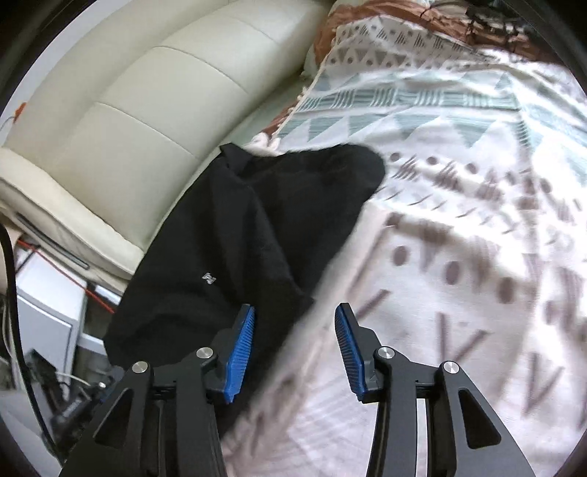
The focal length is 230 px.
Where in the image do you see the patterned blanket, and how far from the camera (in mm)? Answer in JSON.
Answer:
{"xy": [459, 220], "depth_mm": 145}

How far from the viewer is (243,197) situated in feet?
0.617

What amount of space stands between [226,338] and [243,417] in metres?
0.098

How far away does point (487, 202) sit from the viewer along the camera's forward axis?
13.7 cm

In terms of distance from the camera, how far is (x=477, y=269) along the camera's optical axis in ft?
0.397

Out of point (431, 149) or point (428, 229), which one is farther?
point (431, 149)

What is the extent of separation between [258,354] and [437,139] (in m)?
0.277

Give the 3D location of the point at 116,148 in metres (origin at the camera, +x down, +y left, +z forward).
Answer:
(-0.235, 0.406, 0.345)

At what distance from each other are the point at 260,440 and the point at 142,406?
13.4cm

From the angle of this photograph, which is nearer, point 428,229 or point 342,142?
point 428,229

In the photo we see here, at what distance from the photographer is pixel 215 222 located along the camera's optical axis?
0.186 meters

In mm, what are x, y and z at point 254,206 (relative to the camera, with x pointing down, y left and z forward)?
(-37, 34, 179)

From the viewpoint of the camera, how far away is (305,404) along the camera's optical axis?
0.144 metres

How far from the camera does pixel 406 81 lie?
0.904 ft

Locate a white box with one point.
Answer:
(48, 312)

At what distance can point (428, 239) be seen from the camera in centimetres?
15.5

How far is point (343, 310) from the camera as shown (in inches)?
4.13

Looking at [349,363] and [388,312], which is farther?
[388,312]

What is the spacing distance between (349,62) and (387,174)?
0.384 meters
